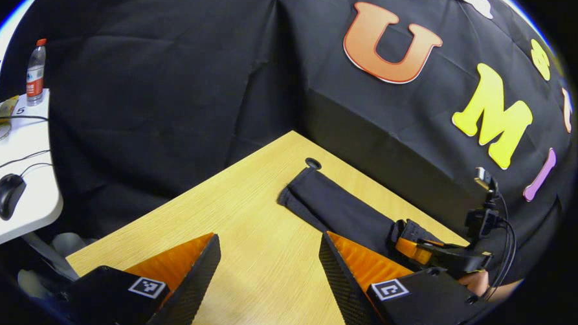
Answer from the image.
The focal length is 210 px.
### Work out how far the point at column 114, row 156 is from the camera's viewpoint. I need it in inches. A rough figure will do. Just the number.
21

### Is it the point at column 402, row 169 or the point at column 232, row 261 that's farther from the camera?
point at column 402, row 169

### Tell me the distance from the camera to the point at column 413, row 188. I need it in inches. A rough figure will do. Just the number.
25

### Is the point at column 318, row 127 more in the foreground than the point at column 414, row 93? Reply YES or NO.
NO.

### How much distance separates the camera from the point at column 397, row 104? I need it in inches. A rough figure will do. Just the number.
22

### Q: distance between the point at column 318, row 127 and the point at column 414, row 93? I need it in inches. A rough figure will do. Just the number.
14

